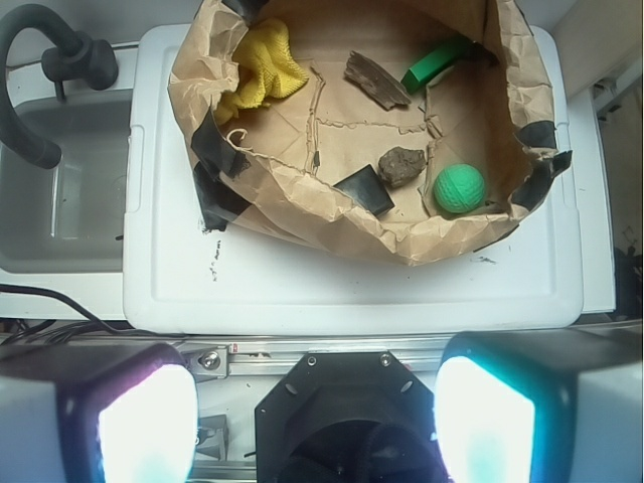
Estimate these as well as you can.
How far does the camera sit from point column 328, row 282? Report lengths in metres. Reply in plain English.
From the viewpoint of this photo, point column 328, row 282 is 0.288 metres away.
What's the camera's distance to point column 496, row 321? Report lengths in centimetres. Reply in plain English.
Seen from the camera, point column 496, row 321 lies at a depth of 28.3 centimetres.
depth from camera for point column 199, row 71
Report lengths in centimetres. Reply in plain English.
The estimated depth of point column 199, row 71 from the camera is 19.9 centimetres.
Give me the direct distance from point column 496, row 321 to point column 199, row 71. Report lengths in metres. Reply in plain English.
Measured point to point, point column 496, row 321 and point column 199, row 71 are 0.302 metres apart.
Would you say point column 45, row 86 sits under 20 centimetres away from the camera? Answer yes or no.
no
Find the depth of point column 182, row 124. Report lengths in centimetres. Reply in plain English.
Seen from the camera, point column 182, row 124 lies at a depth of 19.8 centimetres.
